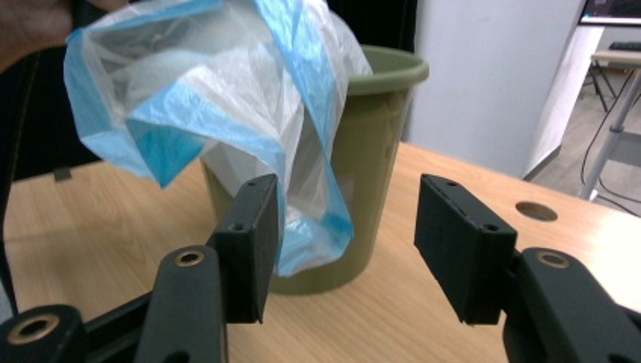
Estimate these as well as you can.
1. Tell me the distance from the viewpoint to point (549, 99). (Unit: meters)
1.562 meters
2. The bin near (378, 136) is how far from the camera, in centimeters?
24.3 centimeters
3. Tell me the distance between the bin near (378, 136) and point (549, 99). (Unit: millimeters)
1728 millimeters
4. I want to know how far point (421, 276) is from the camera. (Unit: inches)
12.9 inches
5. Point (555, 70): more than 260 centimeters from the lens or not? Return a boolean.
false
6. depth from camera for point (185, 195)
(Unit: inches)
18.0 inches
